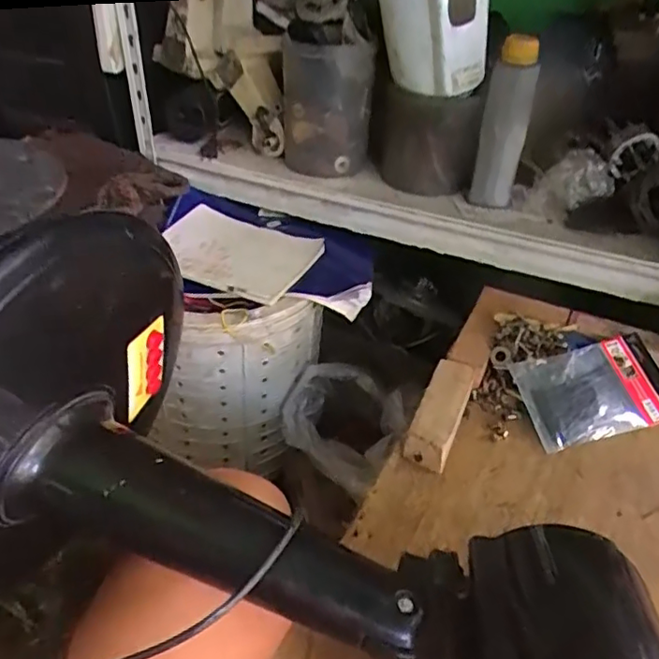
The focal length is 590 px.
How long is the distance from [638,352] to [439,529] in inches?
12.45

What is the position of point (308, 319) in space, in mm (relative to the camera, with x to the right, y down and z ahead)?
(-27, -12, 744)

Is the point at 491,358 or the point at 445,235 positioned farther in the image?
the point at 445,235

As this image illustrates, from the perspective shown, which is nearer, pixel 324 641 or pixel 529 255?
pixel 324 641

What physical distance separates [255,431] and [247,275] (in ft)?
0.724

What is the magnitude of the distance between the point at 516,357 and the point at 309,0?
26.08 inches

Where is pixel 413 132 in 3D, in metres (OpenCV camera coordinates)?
(0.112, -0.262, 0.781)

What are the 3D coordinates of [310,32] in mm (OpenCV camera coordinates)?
(-26, -401, 791)

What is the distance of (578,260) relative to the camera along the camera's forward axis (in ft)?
2.362

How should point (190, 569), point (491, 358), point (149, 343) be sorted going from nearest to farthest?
point (190, 569)
point (149, 343)
point (491, 358)

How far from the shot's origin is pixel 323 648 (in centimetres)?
42.2

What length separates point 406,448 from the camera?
55.0 centimetres

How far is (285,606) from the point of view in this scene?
368mm

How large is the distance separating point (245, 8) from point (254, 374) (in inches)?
31.09

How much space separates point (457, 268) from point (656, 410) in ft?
1.049

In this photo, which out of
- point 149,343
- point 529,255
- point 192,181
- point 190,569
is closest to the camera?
point 190,569

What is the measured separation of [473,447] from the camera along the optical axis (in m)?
0.573

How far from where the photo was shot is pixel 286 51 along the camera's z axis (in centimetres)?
81.1

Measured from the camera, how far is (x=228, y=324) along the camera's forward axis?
682 millimetres

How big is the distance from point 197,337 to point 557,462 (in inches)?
16.14

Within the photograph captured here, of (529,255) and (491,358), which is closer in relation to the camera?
(491,358)

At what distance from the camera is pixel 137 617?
377 mm

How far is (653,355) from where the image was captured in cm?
64.4
